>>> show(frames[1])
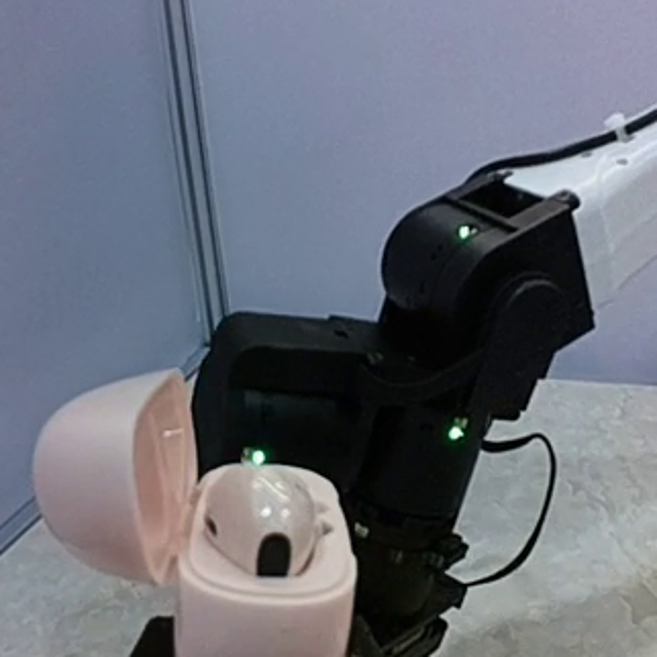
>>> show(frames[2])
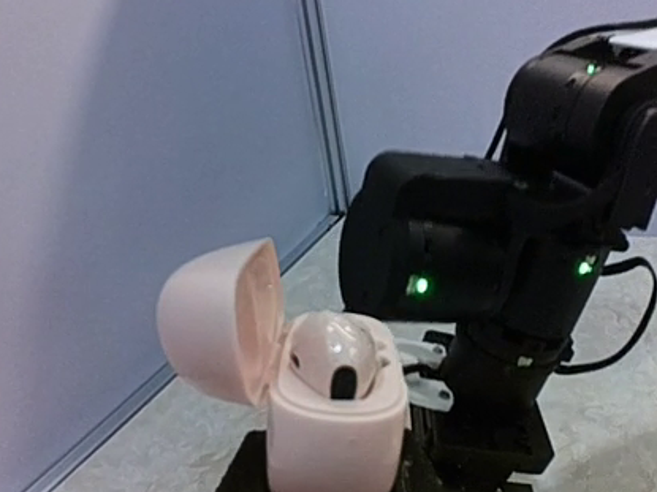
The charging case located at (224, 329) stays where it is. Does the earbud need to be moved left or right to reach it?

left

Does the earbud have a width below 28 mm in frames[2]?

yes

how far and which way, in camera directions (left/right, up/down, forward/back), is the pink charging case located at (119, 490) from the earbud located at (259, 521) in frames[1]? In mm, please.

15 to the left / 4 up / 2 back

